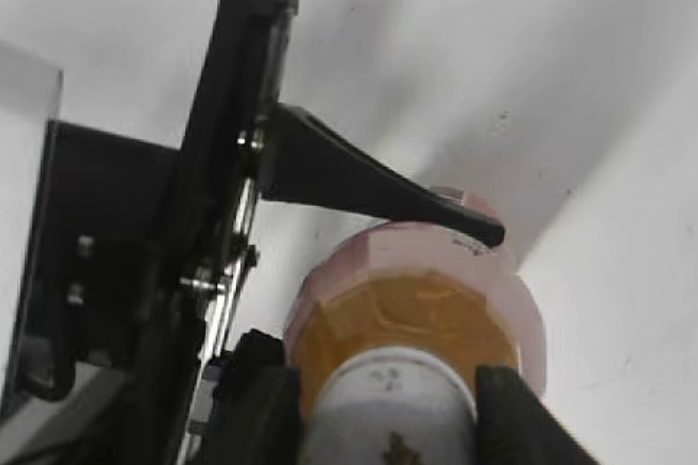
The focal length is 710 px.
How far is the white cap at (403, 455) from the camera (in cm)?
10.7
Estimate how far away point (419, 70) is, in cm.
31.3
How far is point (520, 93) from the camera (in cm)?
30.9
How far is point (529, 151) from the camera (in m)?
0.313
